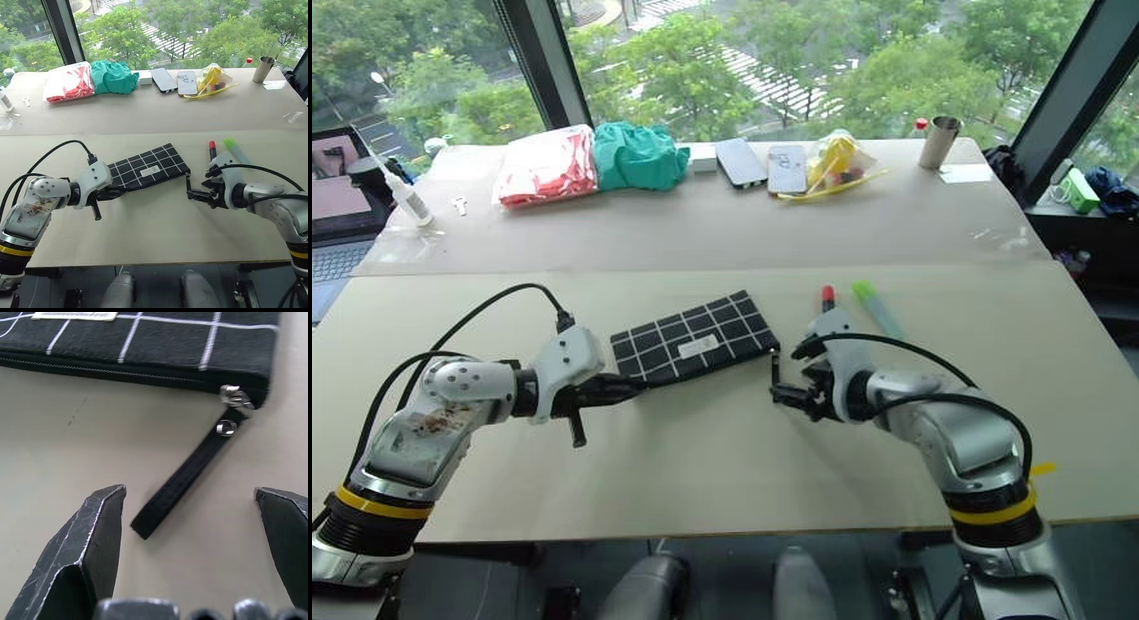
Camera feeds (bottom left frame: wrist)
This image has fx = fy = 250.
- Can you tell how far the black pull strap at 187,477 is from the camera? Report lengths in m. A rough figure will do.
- About 0.12 m.
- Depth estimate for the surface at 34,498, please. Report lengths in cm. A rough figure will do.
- I'd say 14 cm.
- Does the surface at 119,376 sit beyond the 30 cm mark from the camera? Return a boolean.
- False
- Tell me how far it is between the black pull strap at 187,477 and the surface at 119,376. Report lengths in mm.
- I'd say 64 mm.
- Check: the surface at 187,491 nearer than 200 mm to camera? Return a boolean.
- True
